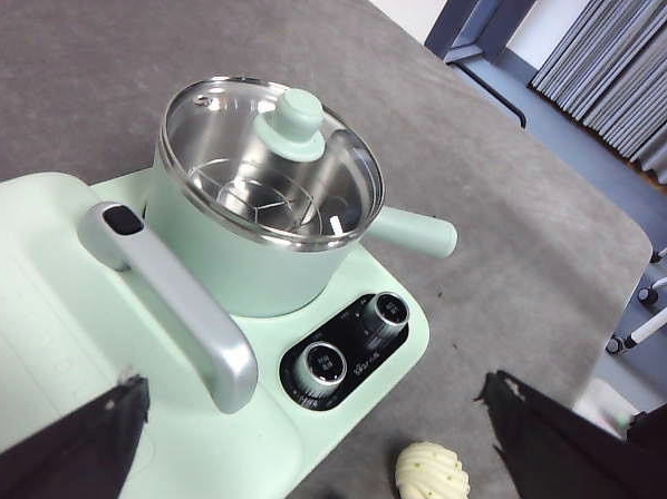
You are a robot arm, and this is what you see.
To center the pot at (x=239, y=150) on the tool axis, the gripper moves 0.057 m left and 0.023 m up.
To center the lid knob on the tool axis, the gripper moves 0.021 m left and 0.042 m up.
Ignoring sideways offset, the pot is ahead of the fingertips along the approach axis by 0.258 m.
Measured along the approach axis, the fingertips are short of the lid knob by 0.220 m.
